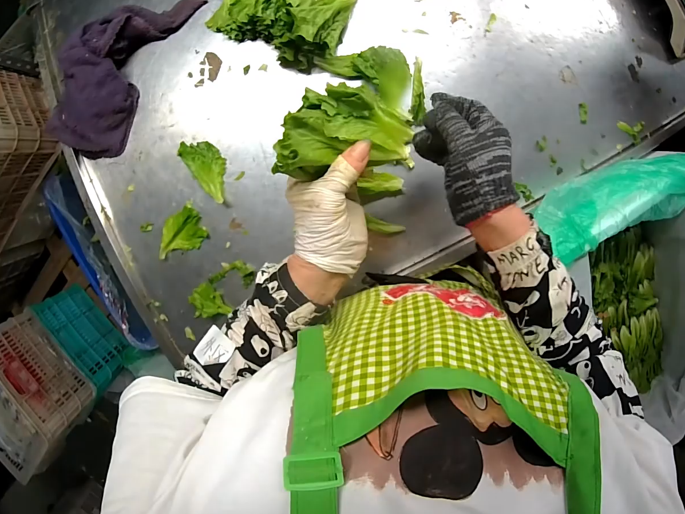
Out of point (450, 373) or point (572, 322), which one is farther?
point (572, 322)

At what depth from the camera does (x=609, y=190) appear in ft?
1.201

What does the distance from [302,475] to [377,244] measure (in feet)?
1.114

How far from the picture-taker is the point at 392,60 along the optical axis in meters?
0.388

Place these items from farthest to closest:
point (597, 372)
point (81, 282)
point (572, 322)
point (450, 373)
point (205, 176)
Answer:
point (81, 282) → point (205, 176) → point (572, 322) → point (597, 372) → point (450, 373)

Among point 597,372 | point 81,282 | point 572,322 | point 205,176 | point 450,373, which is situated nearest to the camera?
point 450,373

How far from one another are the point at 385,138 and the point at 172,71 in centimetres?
34.0

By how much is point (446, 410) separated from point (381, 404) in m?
0.043

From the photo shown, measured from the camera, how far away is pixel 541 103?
0.420 meters

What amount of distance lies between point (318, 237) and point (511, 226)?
16.9 centimetres

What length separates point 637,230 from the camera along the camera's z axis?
502 mm

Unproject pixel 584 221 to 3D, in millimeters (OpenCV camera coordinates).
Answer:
(304, -43, 363)

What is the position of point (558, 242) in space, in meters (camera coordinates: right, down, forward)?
(0.260, -0.017, 0.365)

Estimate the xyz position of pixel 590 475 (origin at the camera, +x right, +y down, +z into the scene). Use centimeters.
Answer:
(14.4, 12.6, 13.4)

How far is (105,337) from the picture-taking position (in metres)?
1.175

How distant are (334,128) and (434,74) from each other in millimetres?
242

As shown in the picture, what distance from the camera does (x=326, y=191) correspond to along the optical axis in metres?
0.273

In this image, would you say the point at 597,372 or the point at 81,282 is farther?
the point at 81,282

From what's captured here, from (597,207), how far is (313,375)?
0.410 m

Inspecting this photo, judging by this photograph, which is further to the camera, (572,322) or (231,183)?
(231,183)

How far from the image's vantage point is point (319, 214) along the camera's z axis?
0.278 metres

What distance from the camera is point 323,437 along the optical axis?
177 mm

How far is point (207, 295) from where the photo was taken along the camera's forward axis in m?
0.468
